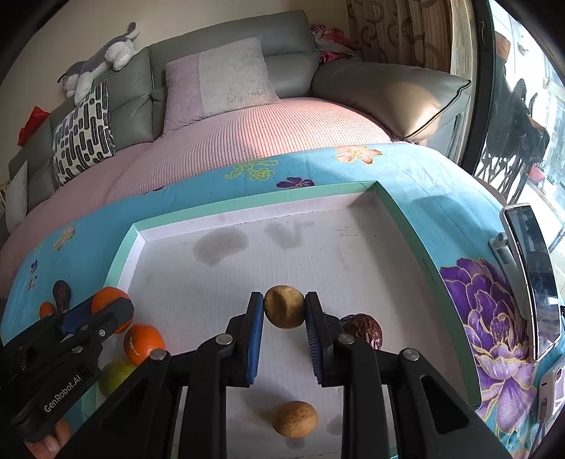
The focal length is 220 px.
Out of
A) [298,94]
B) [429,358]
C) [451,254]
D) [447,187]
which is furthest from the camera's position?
[298,94]

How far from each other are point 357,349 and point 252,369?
1.56 inches

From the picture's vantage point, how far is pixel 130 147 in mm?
700

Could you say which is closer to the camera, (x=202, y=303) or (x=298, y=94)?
(x=202, y=303)

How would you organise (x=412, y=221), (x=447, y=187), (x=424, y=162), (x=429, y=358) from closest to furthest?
1. (x=429, y=358)
2. (x=412, y=221)
3. (x=447, y=187)
4. (x=424, y=162)

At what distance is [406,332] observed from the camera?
0.437 feet

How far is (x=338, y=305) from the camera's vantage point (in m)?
0.159

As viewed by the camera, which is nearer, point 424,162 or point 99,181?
point 424,162

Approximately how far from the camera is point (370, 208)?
0.225 m

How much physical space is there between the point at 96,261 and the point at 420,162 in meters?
0.536

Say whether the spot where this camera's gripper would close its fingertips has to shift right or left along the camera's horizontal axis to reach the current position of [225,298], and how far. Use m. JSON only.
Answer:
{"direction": "left", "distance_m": 0.048}

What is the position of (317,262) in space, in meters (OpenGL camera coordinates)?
(0.032, -0.017, -0.189)

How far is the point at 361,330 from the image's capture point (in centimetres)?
11.2

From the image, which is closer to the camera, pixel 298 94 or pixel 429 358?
pixel 429 358

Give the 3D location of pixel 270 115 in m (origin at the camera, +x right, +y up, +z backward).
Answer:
(-0.027, 0.319, -0.476)

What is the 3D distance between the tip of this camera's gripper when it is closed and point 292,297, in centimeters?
1.7

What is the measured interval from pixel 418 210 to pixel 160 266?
29.7 centimetres

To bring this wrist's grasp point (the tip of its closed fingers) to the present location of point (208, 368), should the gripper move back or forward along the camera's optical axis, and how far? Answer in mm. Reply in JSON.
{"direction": "back", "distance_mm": 69}

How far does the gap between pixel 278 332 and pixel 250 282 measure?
51 mm

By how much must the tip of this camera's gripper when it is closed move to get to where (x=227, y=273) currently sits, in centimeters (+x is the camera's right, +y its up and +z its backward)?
(-5.0, 0.9, -6.4)

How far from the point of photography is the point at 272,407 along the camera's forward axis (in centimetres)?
11.4

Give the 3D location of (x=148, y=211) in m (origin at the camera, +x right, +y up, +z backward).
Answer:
(-0.206, 0.049, -0.288)

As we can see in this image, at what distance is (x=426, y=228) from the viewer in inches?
7.64

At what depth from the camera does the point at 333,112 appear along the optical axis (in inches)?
18.20

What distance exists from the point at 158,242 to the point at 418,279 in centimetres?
28.0

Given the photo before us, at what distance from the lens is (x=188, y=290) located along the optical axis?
185 mm

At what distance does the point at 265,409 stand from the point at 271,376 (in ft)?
0.081
